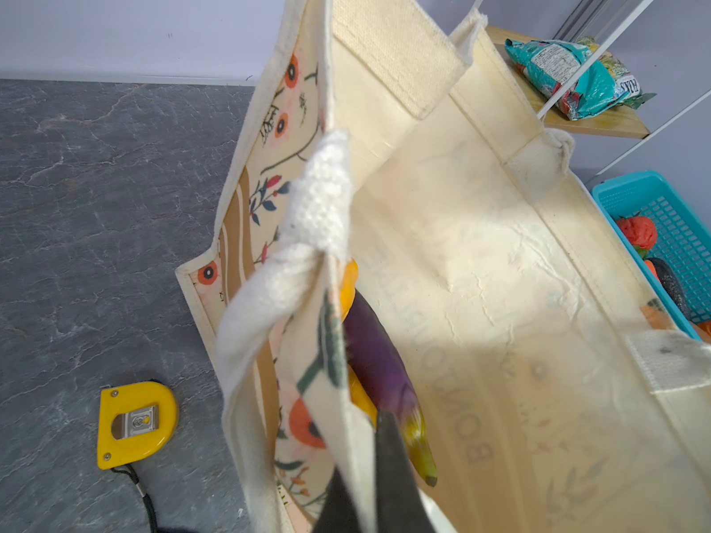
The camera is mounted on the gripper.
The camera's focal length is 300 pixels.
(1) What depth does the camera see point column 581, row 451 at? I need it in inches. Reply in plain English.
Solution: The camera is 8.1 in from point column 581, row 451.
(2) Point column 217, row 487 to point column 449, row 388, how far? I need it in inches. Reply in plain English.
Solution: It comes to 8.9 in.
(3) So how much further back is point column 217, row 487 than point column 482, row 237, then? I need it in inches. Reply in plain English.
Solution: 1.5 in farther.
(4) Would point column 428, row 50 be more than 2 in from the camera in this shot? Answer yes or no.
Solution: yes
